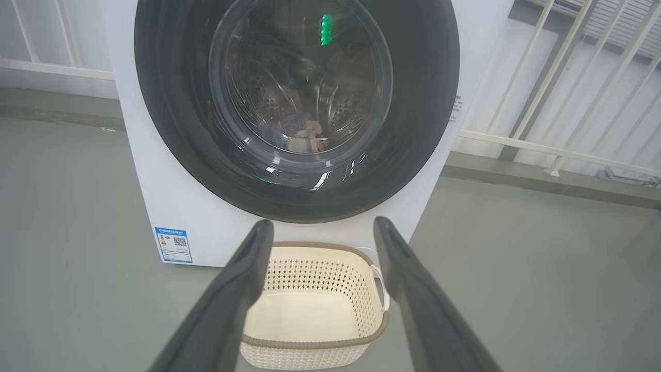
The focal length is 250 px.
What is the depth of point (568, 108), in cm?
136.2
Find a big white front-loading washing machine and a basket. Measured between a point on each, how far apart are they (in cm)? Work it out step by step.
Big white front-loading washing machine: at (331, 98), depth: about 44.6 cm
Basket: at (317, 314), depth: about 56.4 cm
Offset across the image: about 44.5 cm
Depth offset = 56.4 - 44.6 = 11.8 cm
Straight-line distance = sqrt(offset across the image^2 + depth offset^2) = sqrt(44.5^2 + 11.8^2) = 46.0 cm
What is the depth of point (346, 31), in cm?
37.6
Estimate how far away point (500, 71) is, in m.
1.255
